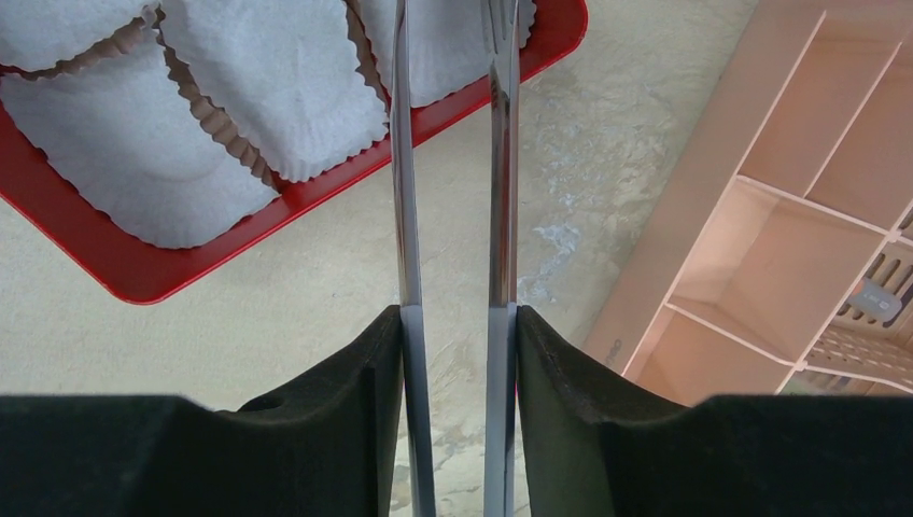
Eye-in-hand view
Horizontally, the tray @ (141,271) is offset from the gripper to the left.
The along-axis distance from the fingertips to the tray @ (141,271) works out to 1.2 in.
